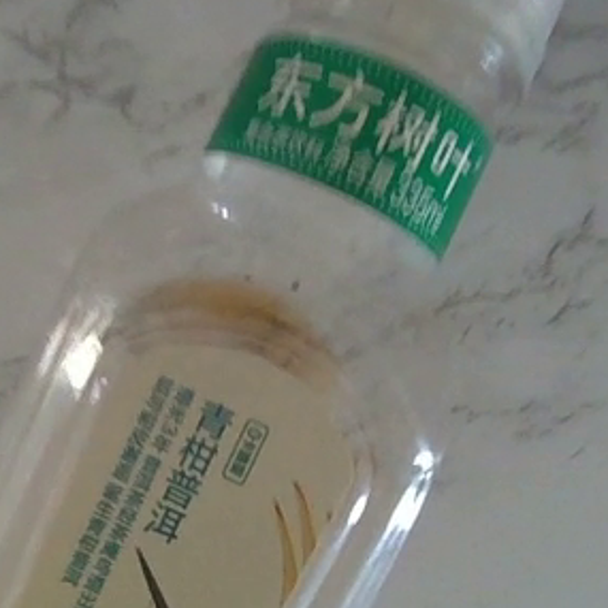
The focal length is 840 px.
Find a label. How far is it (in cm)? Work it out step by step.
Location: (327, 112)
Edges: (242, 79), (475, 185)
Span in the image = sqrt((475 - 242)^2 + (185 - 79)^2) = 256 px
Physical span: about 3.6 cm
Depth = focal length * physical span / span in the image = 840 * 3.6 / 256 = 11.8 cm
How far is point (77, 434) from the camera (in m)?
0.103
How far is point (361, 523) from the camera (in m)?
0.105
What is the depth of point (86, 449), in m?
0.103
